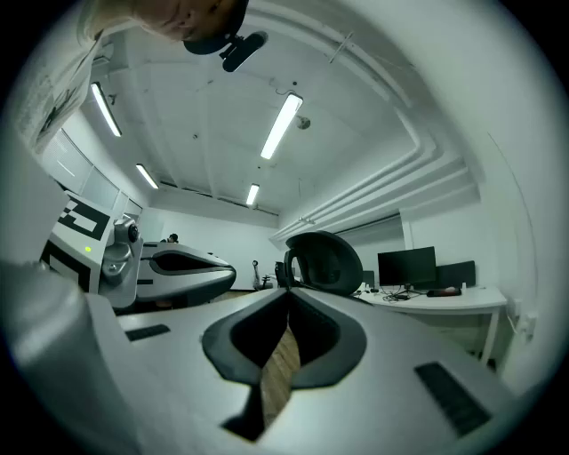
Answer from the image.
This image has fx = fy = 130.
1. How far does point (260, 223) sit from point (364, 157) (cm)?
410 cm
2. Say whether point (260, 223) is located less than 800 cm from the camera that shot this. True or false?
True
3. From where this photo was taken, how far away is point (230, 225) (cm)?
464 cm
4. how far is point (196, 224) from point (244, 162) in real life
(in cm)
286 cm
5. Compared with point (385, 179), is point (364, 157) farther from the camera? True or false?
True
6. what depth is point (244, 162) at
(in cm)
297 cm
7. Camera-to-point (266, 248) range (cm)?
492 cm
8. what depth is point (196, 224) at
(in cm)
413 cm
